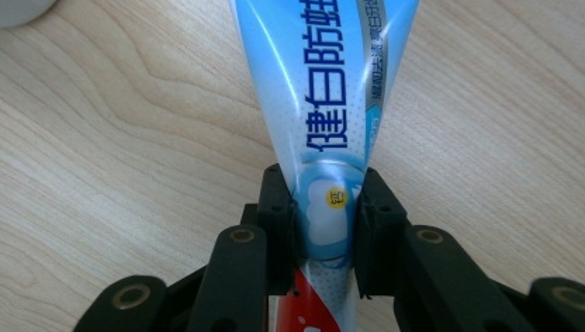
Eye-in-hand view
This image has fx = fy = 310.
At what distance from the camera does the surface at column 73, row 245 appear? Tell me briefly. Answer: It's 14.4 cm away.
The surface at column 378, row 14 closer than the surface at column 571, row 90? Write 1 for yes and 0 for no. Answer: 1
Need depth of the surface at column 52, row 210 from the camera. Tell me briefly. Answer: Maybe 14.3 cm.
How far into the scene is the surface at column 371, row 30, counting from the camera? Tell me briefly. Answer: About 7.3 cm from the camera.
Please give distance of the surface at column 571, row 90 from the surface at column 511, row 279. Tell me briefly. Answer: Just about 8.3 cm.
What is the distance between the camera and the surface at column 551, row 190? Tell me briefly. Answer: Roughly 12.8 cm.
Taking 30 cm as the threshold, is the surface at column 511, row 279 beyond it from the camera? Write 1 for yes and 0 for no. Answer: 0
